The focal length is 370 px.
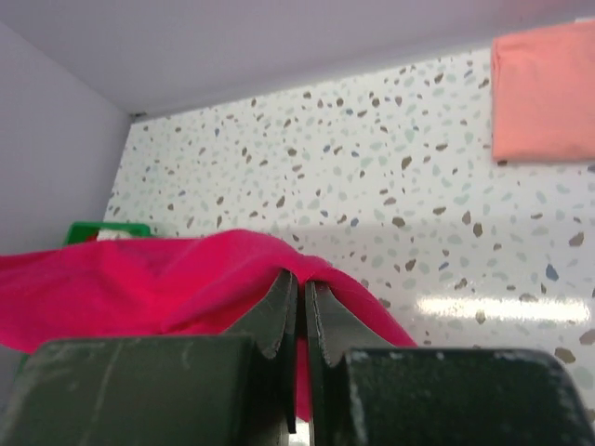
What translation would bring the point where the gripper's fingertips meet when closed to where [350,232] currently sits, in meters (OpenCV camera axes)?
(0.074, -0.011, 0.446)

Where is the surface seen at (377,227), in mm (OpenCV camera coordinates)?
(115, -3, 578)

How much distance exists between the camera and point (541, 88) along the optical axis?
51.3cm

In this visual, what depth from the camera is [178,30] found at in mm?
671

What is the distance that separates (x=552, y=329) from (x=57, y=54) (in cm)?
102.4

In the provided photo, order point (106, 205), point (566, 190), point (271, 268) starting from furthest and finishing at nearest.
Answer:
point (106, 205) → point (566, 190) → point (271, 268)

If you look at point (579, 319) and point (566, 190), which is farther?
point (566, 190)

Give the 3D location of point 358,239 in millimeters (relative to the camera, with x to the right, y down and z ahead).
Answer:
(85, 17, 586)

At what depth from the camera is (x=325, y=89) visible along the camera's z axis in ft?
2.341

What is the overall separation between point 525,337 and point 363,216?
0.913ft

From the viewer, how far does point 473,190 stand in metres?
0.536

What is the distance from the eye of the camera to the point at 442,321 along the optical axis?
0.497m

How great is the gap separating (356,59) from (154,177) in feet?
1.676

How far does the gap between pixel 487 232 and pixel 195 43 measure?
2.031ft

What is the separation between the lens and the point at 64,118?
82.7 centimetres

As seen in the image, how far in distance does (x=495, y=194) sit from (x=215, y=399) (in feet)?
1.866

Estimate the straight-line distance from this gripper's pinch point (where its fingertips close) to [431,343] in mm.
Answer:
409

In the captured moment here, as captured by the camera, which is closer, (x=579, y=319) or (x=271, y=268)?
(x=271, y=268)

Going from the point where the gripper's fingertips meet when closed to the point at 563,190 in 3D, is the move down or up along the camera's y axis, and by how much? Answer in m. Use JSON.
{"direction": "up", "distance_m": 0.070}

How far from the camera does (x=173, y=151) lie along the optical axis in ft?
2.762

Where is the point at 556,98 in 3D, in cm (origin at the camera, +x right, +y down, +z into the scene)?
(34.8, -18.1, 50.0)

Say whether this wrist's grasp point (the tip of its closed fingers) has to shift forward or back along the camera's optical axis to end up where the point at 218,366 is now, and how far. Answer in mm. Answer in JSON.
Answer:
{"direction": "back", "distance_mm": 117}

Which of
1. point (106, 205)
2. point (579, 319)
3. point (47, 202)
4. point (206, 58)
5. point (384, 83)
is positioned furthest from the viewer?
point (106, 205)

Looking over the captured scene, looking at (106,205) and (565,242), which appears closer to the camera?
(565,242)

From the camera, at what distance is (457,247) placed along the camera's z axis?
0.519 meters

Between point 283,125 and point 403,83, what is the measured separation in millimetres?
239

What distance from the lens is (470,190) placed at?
1.762 feet
